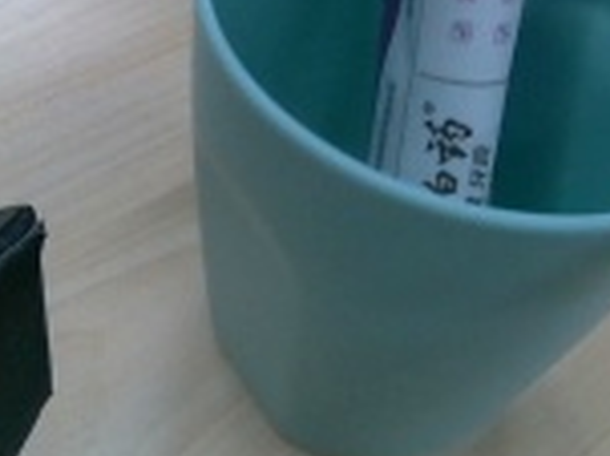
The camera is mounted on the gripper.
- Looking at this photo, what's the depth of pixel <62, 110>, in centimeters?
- 23.7 centimeters.
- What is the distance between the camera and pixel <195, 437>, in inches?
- 7.5 inches.
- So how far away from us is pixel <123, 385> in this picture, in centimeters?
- 19.4 centimeters.
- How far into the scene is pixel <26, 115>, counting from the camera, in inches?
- 9.2 inches.
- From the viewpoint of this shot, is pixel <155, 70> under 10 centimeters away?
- No.
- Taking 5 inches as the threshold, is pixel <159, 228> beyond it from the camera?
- Yes.
